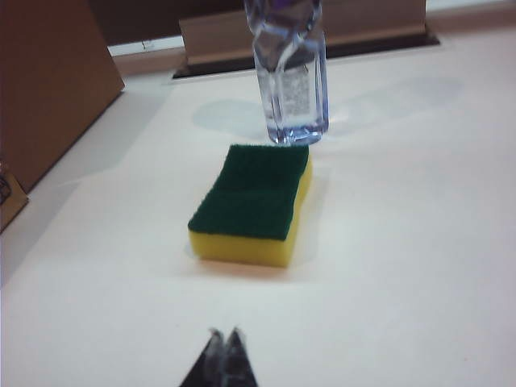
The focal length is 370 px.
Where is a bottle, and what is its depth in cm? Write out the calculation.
Location: (289, 47)
Opposite edges: (257, 74), (325, 67)
Apparent span = sqrt((325 - 257)^2 + (74 - 67)^2) = 68 px
Real span ≈ 5.9 cm
Distance from the camera = focal length * real span / apparent span = 370 * 5.9 / 68 = 32.1 cm
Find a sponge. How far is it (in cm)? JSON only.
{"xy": [244, 222], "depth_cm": 24.2}
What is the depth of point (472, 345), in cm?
18.8
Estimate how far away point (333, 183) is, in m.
0.303
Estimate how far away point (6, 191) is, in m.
0.330
